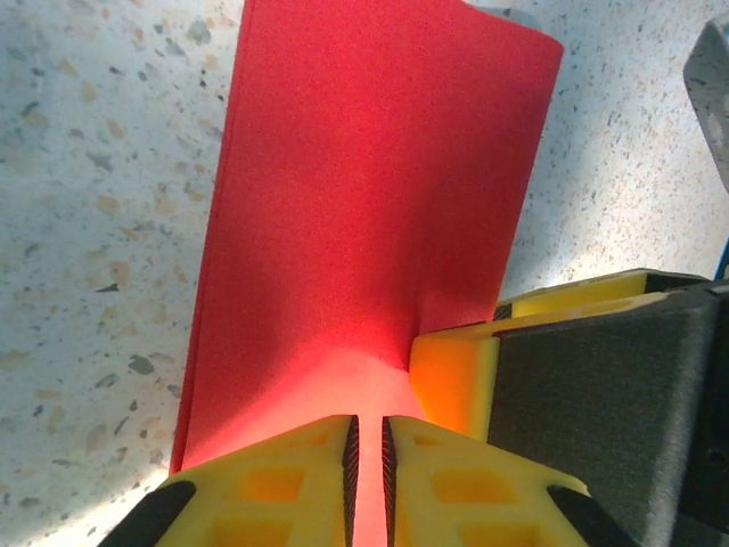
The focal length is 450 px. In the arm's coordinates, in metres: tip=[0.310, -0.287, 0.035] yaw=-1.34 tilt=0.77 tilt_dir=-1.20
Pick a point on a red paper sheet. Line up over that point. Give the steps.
Red paper sheet: pixel (383, 125)
Going straight down, the gripper lands at: (308, 389)
Offset right in the picture: about 0.025 m
Offset up in the picture: about 0.060 m
Picture right, in the arm's axes = (cos(yaw), sin(yaw)) = (cos(-1.34), sin(-1.34)) = (0.229, -0.973)
Picture up, in the arm's axes = (-sin(yaw), cos(yaw)) = (0.973, 0.229)
Move = offset right * picture right + offset up * picture up = 0.025 * (0.229, -0.973) + 0.060 * (0.973, 0.229) = (0.064, -0.011) m
Target = tip + move = (0.310, -0.287) + (0.064, -0.011) = (0.374, -0.298) m
Length of the move = sqrt(0.064^2 + (-0.011)^2) = 0.065 m
Lined up before moving (within 0.02 m)? 0.065 >= 0.02, so no
